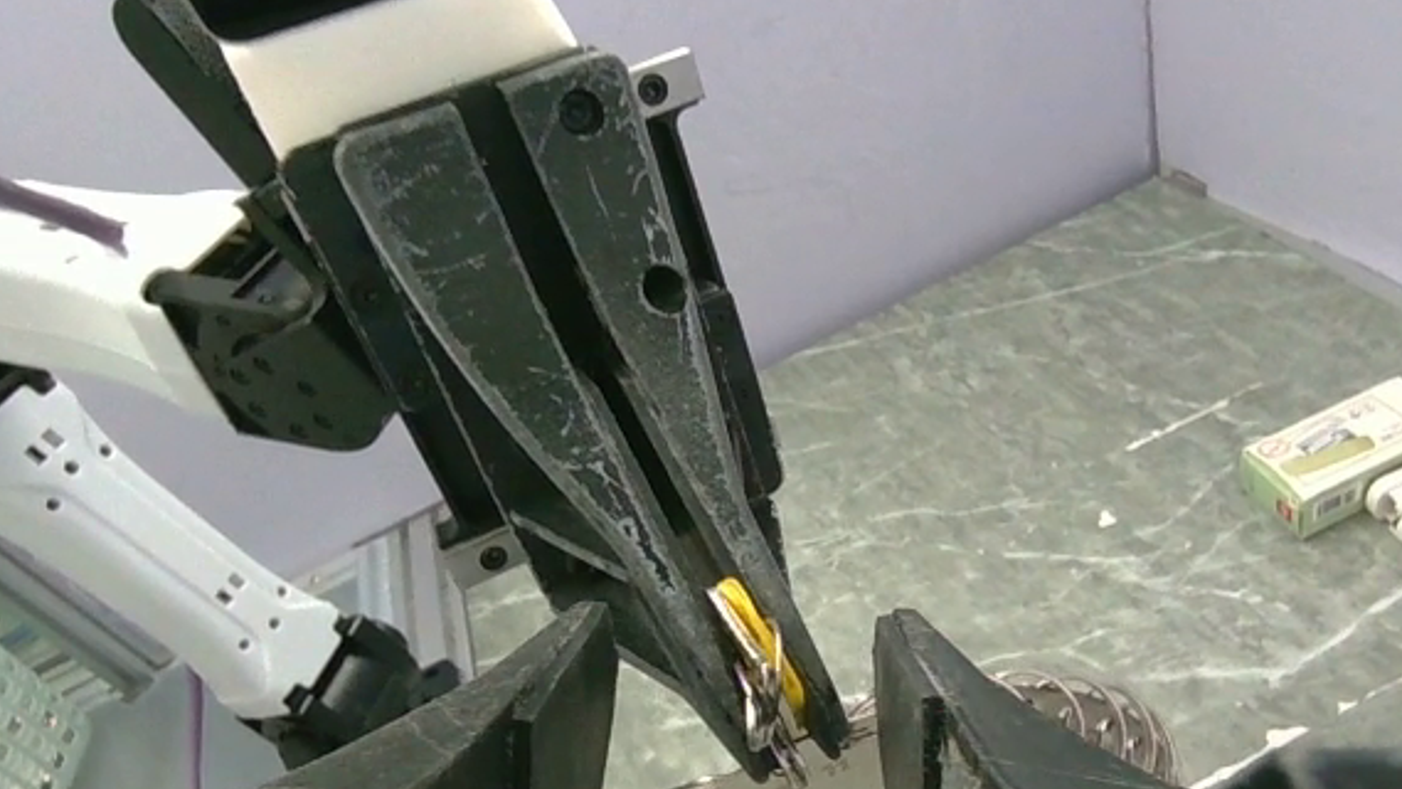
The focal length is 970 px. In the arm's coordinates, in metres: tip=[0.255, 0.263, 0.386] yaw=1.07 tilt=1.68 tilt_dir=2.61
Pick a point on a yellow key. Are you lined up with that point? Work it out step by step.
Yellow key: pixel (730, 590)
Going straight down, the gripper lands at: (779, 641)
Gap right in the image ≈ -0.007 m
Gap up in the image ≈ 0.008 m
Image right, in the arm's axes = (cos(yaw), sin(yaw)) = (cos(1.07), sin(1.07)) = (0.480, 0.877)
Image up, in the arm's axes = (-sin(yaw), cos(yaw)) = (-0.877, 0.480)
Move = gap right · image right + gap up · image up = -0.007 · (0.480, 0.877) + 0.008 · (-0.877, 0.480) = (-0.010, -0.002) m
Goal = tip + move = (0.255, 0.263) + (-0.010, -0.002) = (0.245, 0.261) m
Length of the move = √((-0.010)² + (-0.002)²) = 0.010 m
Lined up (within 0.02 m)? 0.010 < 0.02, so yes
